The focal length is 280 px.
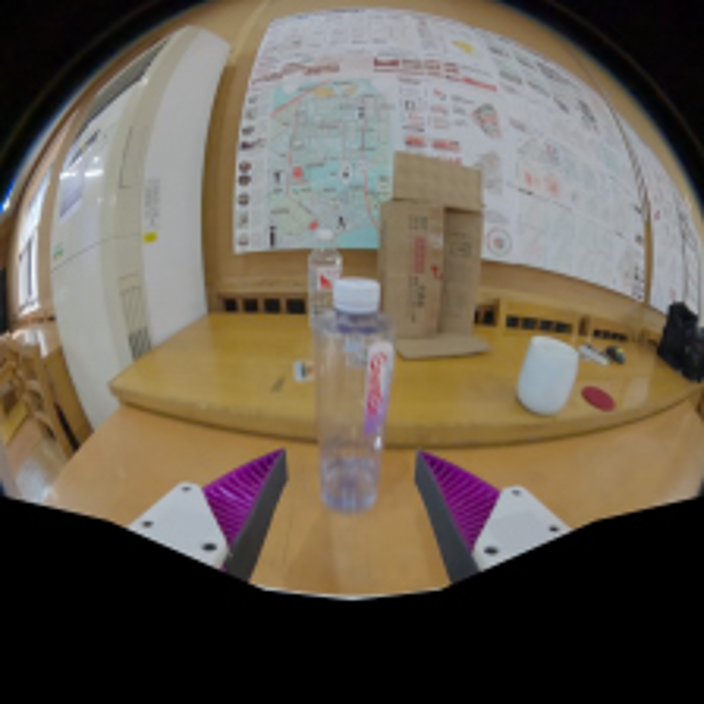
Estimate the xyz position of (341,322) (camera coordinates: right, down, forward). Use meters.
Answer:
(-0.008, -0.020, 0.188)

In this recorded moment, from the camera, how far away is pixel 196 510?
0.077m

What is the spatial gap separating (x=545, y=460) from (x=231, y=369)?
53.4 cm

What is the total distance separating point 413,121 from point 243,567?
0.904 meters

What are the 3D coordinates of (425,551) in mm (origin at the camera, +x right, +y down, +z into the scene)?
(72, 198, 209)

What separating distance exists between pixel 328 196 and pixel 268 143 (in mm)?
271

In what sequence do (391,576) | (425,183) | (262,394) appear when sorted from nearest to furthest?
1. (391,576)
2. (262,394)
3. (425,183)

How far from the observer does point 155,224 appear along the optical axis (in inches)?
18.71

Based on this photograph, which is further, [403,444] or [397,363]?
[397,363]

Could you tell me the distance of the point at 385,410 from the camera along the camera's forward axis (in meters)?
0.214

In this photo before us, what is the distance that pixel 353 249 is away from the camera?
0.737 metres

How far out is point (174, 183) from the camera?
1.623ft

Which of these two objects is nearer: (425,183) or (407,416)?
(407,416)

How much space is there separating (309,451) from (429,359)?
0.287 m

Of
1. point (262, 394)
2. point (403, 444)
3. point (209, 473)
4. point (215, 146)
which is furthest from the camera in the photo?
point (215, 146)

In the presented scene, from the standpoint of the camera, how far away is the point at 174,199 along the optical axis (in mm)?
516

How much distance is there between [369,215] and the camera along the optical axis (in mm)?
685

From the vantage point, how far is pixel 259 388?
0.400 m

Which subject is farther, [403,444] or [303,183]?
[303,183]

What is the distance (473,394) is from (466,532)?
0.349m

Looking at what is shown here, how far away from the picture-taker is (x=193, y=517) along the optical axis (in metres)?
0.073

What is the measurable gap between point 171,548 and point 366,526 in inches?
9.32

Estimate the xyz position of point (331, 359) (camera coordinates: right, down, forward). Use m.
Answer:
(-0.015, 0.006, 0.193)
